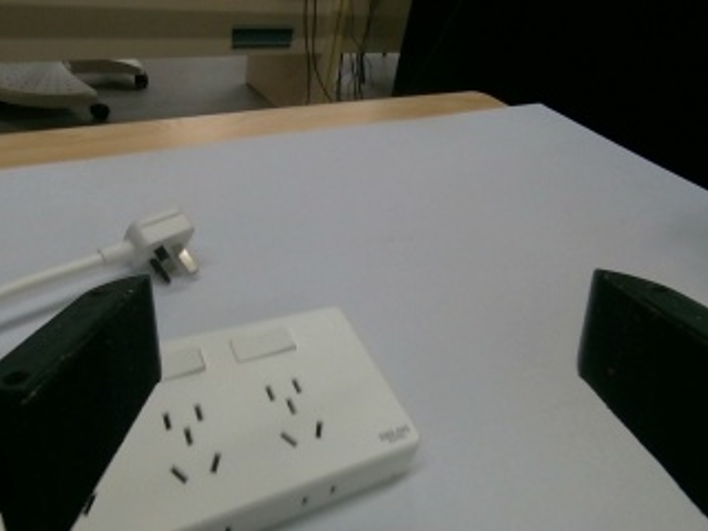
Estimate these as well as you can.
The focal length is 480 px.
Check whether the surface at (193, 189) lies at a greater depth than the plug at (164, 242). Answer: yes
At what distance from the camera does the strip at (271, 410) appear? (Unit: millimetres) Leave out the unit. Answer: 202
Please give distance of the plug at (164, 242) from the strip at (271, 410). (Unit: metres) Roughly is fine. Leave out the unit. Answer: 0.12
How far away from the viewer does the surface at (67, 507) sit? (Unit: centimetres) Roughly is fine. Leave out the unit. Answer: 7
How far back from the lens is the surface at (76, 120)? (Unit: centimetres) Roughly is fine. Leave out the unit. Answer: 157
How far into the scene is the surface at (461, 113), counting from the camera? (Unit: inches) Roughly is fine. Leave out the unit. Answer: 24
